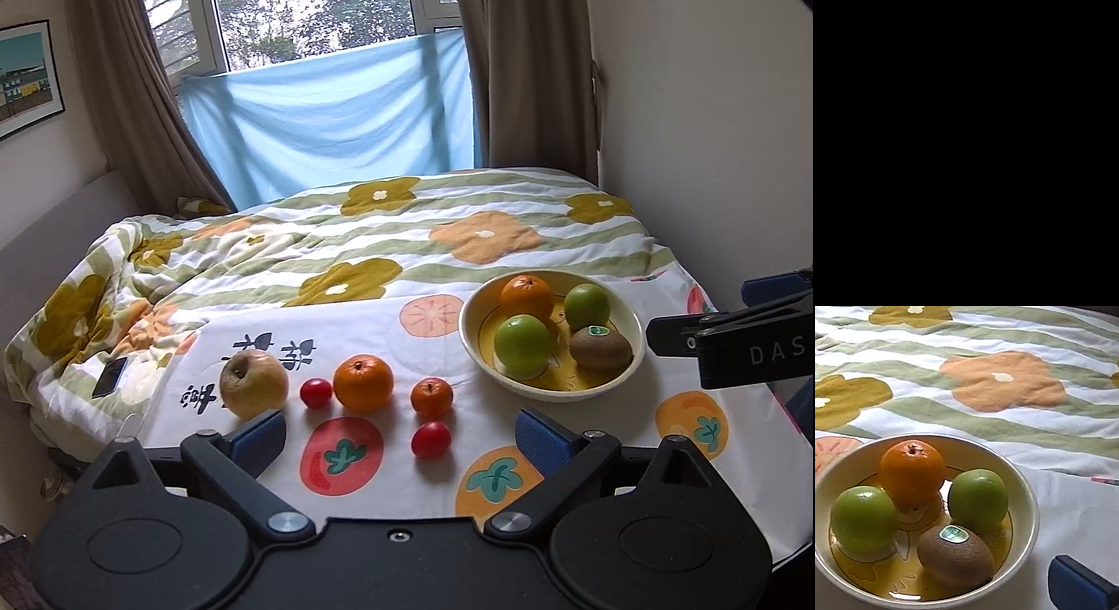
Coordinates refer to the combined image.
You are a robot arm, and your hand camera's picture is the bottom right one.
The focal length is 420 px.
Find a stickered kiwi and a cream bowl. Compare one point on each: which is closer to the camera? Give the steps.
Stickered kiwi: pixel (956, 555), depth ≈ 29.7 cm
Cream bowl: pixel (1028, 520), depth ≈ 33.9 cm
Comparison: 29.7 < 33.9
Closer to the camera: stickered kiwi
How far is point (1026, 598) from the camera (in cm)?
31.2
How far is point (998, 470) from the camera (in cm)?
39.1
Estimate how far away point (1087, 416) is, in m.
0.808
